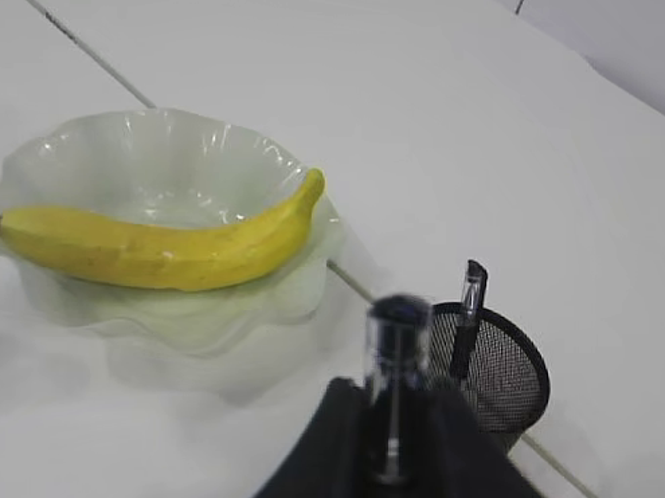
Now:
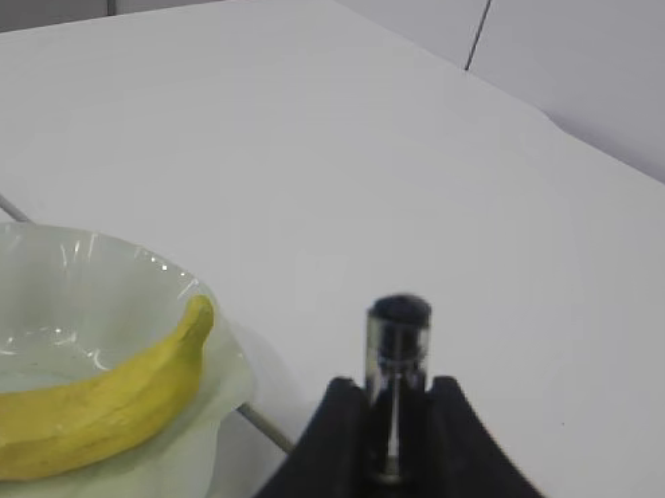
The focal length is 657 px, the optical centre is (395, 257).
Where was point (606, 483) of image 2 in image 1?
[603, 345]
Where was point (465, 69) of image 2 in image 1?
[515, 13]
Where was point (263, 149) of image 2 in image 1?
[339, 73]
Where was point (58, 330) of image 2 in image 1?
[199, 195]
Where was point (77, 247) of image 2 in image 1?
[214, 136]
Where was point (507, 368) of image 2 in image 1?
[532, 259]
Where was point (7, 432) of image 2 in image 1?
[180, 253]
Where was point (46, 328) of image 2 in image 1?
[191, 192]
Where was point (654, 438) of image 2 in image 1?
[646, 319]
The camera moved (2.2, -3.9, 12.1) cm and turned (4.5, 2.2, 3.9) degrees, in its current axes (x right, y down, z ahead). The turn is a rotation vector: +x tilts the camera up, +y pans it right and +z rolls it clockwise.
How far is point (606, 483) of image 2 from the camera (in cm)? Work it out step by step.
Match in image 1: (603, 345)
Lens distortion: small
Corrected for the turn = (603, 345) rotated by (-4.5, -2.2, -3.9) degrees = (585, 383)
Parallax in y = 383 - 483 = -100 px
Pixels from centre = 383 - 257 = 126 px
Depth = (focal length · move down - pixels from centre · move ahead) / parallax = (657 · (-3.9) - 126 · 12.1) / (-100) = (-2562.3 - 1524.6) / (-100) = -4086.9 / (-100) = 40.9 cm
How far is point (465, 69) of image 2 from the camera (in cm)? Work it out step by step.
Match in image 1: (515, 13)
Lens distortion: small
Corrected for the turn = (515, 13) rotated by (-4.5, -2.2, -3.9) degrees = (472, 65)
Parallax in x = 472 - 465 = 7 px, too small to triangulate
Depth by eye ≈ 91.3 cm
